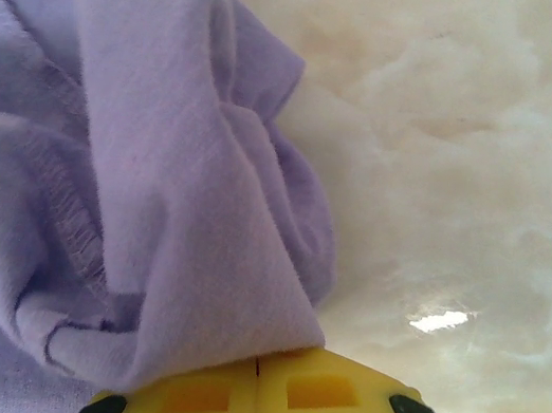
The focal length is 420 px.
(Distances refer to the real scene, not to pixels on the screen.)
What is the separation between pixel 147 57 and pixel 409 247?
9.2 cm

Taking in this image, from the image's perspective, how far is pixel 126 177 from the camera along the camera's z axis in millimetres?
77

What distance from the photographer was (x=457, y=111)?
125mm

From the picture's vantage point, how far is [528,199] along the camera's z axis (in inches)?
4.91

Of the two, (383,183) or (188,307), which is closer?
(188,307)

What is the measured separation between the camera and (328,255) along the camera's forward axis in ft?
0.39

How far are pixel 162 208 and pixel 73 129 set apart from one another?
0.07 meters

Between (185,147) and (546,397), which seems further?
(546,397)

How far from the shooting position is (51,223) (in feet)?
0.35

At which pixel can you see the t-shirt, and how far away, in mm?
(158, 168), 74 mm

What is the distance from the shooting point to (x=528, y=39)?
0.12 metres

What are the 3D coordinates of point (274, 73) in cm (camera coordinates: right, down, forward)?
(-0.1, -3.9, 12.1)

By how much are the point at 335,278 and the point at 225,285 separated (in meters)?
0.06

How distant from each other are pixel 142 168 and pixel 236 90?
5.0cm

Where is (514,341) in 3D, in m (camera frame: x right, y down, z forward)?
(0.071, 0.040, 0.127)

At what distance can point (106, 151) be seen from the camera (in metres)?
0.08

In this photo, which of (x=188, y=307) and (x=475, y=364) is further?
(x=475, y=364)

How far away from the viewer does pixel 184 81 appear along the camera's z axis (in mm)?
78
